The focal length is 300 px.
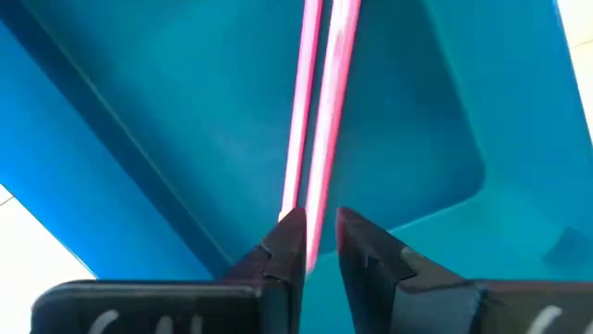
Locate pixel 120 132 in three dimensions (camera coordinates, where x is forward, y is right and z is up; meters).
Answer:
(0.172, -0.103, 0.022)

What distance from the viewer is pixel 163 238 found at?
172mm

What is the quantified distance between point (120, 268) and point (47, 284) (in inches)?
5.92

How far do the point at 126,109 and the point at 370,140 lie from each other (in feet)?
0.452

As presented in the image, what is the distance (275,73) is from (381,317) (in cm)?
12.3

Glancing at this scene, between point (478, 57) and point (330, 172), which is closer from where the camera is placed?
point (478, 57)

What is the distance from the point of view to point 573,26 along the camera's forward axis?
133mm

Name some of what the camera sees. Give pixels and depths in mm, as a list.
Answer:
- pink stick [325, 139]: 159 mm

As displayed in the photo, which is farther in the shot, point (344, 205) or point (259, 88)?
point (344, 205)

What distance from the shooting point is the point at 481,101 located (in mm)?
136

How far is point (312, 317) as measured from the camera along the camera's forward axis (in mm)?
166

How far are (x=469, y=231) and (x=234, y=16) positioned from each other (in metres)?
0.163

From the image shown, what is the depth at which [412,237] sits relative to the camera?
17.7 cm

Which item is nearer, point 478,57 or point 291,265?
point 291,265

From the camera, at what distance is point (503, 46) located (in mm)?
103

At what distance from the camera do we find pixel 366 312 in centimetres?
7.6

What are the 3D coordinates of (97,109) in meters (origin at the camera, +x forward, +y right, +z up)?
(0.165, -0.112, 0.033)

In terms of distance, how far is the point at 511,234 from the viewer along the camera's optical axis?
0.141 m
